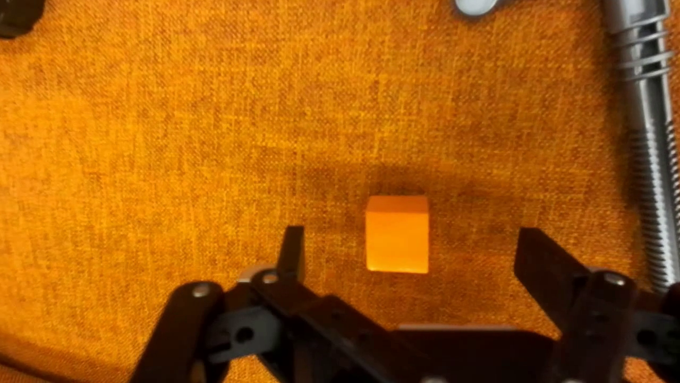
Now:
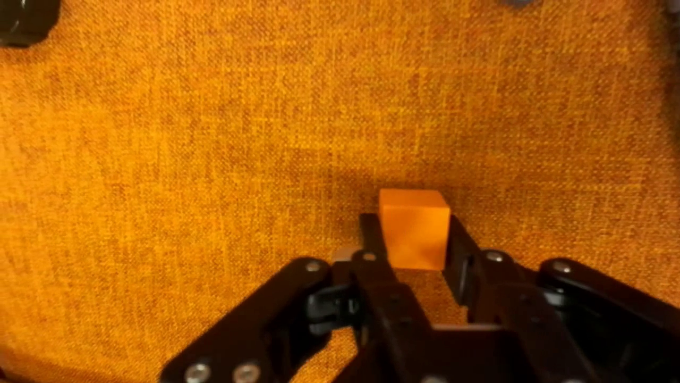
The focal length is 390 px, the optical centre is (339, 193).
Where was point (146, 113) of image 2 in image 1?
[123, 106]
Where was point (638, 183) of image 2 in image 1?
[581, 193]
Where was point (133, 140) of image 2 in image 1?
[111, 131]
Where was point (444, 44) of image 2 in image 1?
[403, 54]
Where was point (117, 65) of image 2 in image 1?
[97, 59]
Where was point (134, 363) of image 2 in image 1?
[107, 344]
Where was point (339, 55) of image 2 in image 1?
[305, 59]
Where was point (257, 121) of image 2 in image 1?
[227, 118]
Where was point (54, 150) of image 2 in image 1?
[36, 138]
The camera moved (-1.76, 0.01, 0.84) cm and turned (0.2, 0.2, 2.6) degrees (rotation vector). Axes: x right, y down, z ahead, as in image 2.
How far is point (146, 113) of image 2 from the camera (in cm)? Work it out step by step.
In image 1: (123, 106)
Lens distortion: small
With the camera's turn undone = (123, 106) rotated by (-0.2, -0.2, -2.6) degrees = (118, 117)
Parallax in x = 118 - 146 = -28 px
Pixels from centre = 118 - 339 = -221 px
Depth = (focal length · move right - pixels from centre · move ahead) / parallax = (390 · (-1.76) - (-221) · 0.84) / (-28) = (-686.4 - (-185.64)) / (-28) = -500.76 / (-28) = 17.9 cm
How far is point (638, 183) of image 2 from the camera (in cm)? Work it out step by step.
In image 1: (581, 193)
Lens distortion: small
With the camera's turn undone = (581, 193) rotated by (-0.2, -0.2, -2.6) degrees = (579, 183)
Parallax in x = 579 - 638 = -59 px
Pixels from centre = 579 - 339 = 240 px
Depth = (focal length · move right - pixels from centre · move ahead) / parallax = (390 · (-1.76) - 240 · 0.84) / (-59) = (-686.4 - 201.6) / (-59) = -888 / (-59) = 15.1 cm
